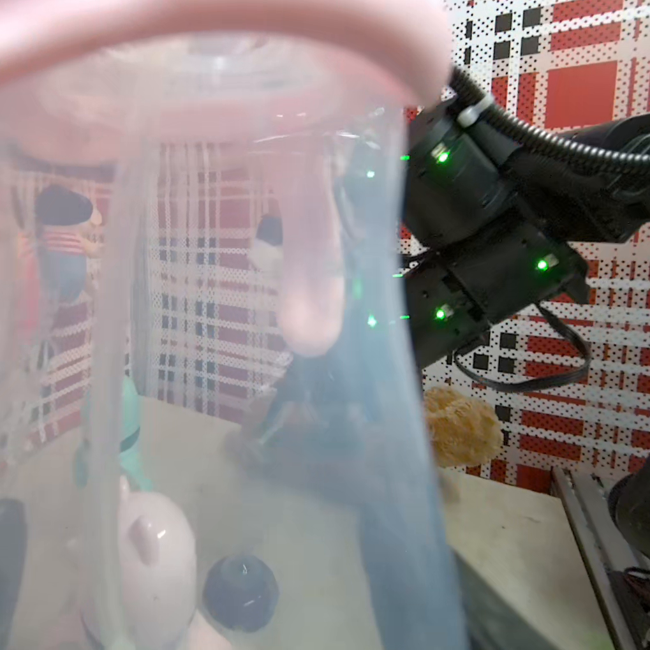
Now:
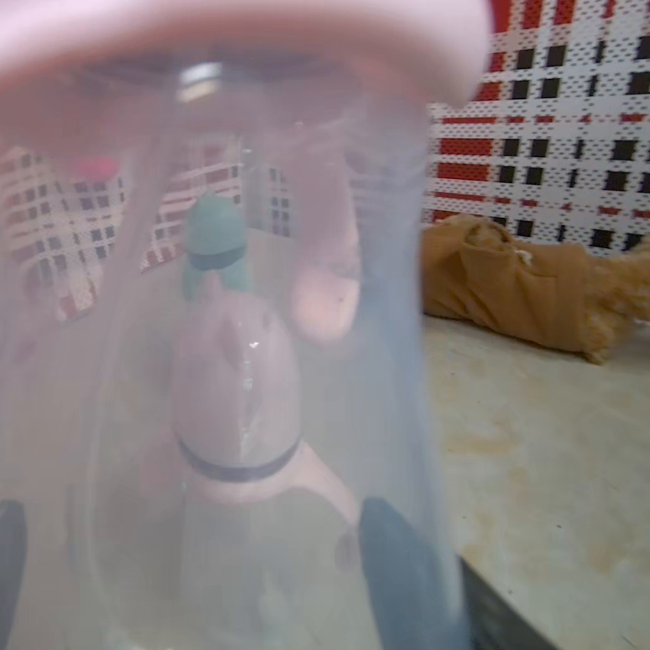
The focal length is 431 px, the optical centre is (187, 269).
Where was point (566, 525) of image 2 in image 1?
out of view
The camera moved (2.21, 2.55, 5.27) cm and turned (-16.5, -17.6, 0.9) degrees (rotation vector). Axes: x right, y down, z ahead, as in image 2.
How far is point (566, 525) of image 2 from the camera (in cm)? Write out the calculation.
In image 1: out of view, so can't triangulate
Depth ≈ 28.5 cm
